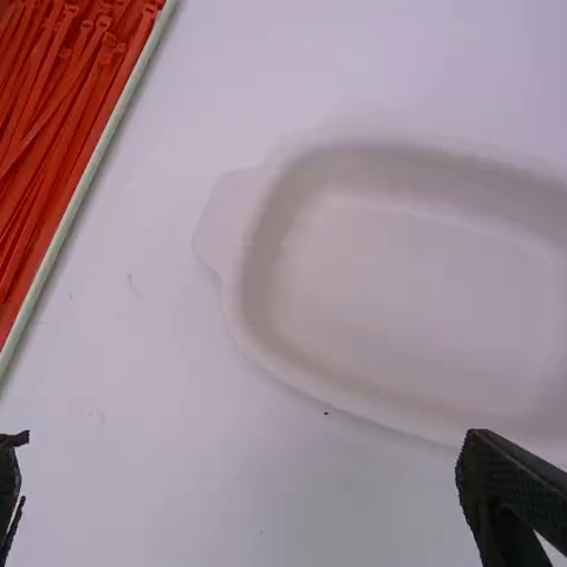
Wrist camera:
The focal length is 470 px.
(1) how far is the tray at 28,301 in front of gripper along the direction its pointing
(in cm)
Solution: 18.6 cm
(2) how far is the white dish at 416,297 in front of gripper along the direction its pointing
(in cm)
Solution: 15.8 cm
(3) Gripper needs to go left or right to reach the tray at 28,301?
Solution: left
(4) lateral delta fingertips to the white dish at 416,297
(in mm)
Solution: right by 97 mm
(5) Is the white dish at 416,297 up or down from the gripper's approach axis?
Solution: down
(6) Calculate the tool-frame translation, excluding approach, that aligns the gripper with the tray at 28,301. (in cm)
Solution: left by 13.3 cm / down by 6.1 cm
